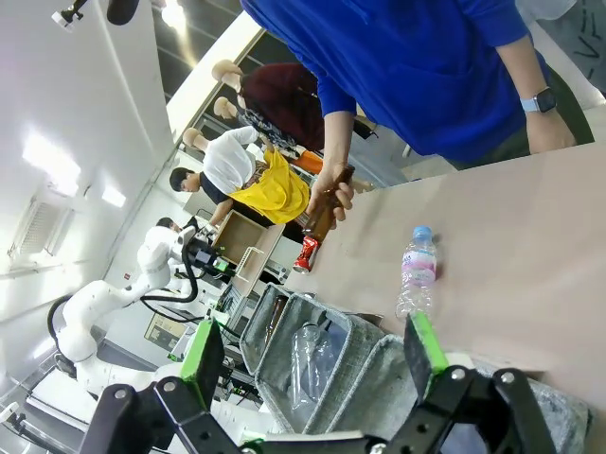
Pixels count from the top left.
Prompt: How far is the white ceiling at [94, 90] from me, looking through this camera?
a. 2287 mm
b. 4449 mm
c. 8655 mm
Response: a

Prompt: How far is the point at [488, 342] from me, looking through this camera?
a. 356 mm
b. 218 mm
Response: a

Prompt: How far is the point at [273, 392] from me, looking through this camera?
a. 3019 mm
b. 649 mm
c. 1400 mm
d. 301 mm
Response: b

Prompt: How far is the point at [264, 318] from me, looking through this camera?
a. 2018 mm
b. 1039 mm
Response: b

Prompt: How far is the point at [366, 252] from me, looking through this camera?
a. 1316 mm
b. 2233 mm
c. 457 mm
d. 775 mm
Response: d

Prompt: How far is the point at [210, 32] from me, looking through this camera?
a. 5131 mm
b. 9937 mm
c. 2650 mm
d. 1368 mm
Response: a

